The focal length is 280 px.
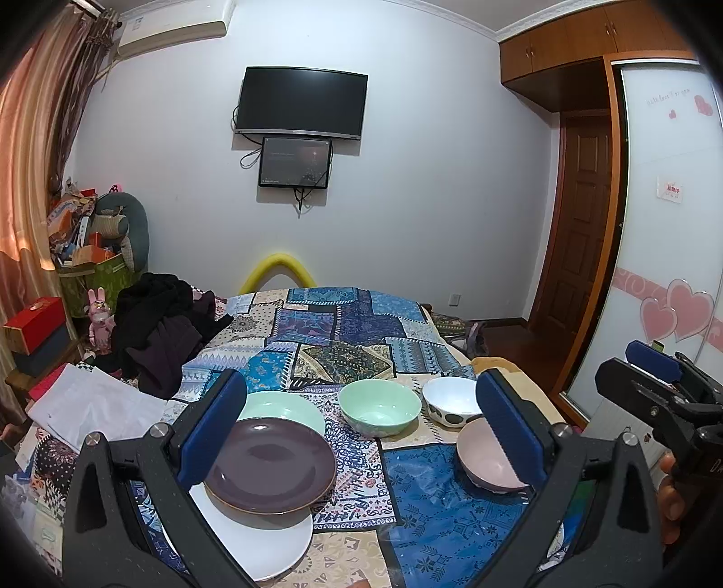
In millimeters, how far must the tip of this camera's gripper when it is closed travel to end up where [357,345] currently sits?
611

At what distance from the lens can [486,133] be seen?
63.22 inches

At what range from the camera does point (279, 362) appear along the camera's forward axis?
1.935 ft

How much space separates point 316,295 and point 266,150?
91.2 cm

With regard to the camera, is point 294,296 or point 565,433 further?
point 294,296

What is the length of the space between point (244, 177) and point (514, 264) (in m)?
2.08

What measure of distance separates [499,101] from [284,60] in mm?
1529

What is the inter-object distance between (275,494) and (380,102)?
182.2 cm

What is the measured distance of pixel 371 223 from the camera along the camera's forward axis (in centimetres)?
166.7

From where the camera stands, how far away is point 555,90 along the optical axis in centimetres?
122.3

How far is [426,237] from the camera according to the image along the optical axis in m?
1.79

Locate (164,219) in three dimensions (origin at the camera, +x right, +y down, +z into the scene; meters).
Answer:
(-1.200, -0.441, 1.333)

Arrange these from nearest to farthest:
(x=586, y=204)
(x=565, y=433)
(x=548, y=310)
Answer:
(x=565, y=433) → (x=586, y=204) → (x=548, y=310)

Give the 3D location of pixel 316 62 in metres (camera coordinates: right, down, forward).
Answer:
(-0.272, -1.371, 1.224)

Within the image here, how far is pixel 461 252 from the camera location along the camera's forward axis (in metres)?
1.89

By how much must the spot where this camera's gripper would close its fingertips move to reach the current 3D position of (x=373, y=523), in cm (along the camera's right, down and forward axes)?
(1.4, 24.8, 12.3)

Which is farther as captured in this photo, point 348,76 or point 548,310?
point 548,310

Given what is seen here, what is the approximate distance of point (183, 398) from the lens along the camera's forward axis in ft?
1.72

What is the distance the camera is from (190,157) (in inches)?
49.47

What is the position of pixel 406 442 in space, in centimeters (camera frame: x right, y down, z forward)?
(7.0, 23.8, 39.3)

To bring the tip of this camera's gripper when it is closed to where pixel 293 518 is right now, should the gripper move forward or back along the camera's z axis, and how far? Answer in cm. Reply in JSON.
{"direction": "forward", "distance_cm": 12.1}

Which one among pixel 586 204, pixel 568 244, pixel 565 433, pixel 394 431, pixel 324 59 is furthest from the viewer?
pixel 568 244

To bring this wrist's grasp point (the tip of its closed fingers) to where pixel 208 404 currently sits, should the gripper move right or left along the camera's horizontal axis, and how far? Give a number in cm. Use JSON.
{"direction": "left", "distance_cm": 5.3}

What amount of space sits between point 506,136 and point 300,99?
1477 millimetres

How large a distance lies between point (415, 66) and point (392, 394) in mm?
1885

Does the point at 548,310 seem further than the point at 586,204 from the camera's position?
Yes

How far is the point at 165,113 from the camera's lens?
1.10 meters
